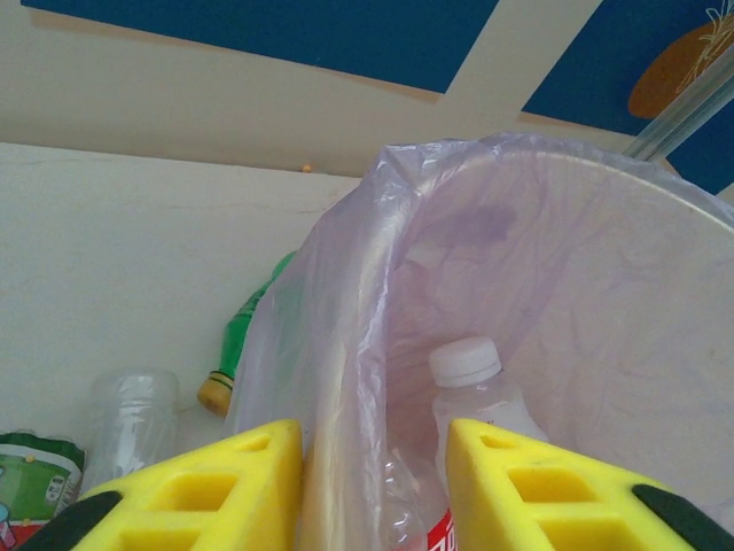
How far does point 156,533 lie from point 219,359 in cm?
31.1

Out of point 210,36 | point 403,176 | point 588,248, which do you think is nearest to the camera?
point 403,176

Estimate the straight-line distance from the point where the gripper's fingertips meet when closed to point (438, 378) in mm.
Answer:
182

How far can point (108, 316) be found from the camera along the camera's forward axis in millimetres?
371

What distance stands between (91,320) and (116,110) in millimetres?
221

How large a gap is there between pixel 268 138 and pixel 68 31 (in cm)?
20.9

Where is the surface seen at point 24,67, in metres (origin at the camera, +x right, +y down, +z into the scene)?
(-0.301, -0.182, 0.392)

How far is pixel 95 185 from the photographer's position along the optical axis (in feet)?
1.435

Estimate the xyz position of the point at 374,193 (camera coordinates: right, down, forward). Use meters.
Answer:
(0.002, -0.024, 0.132)

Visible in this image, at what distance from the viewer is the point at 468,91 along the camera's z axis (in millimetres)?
549

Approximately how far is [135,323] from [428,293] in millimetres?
273

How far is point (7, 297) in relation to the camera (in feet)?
1.147

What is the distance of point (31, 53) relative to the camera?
0.386m

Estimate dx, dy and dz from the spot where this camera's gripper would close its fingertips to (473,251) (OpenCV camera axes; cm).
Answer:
(4.7, -4.5, 11.4)

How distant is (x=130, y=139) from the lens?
1.573 feet

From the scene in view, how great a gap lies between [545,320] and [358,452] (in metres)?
0.198

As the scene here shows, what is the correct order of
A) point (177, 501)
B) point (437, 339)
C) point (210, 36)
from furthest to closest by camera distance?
1. point (210, 36)
2. point (437, 339)
3. point (177, 501)

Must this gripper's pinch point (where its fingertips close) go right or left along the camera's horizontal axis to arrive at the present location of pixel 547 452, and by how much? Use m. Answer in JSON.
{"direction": "right", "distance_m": 0.028}

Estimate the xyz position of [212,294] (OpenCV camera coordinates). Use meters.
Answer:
(-0.144, 0.018, 0.419)

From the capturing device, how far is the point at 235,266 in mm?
445

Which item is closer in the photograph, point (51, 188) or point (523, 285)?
point (523, 285)

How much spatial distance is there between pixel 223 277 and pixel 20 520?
0.780 ft

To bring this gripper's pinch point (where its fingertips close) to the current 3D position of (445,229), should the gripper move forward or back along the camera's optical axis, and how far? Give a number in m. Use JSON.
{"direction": "forward", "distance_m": 0.094}

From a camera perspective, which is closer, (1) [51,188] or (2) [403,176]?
(2) [403,176]

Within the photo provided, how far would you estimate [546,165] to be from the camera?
0.570 feet

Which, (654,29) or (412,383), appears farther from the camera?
(654,29)

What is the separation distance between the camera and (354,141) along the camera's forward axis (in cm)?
56.9
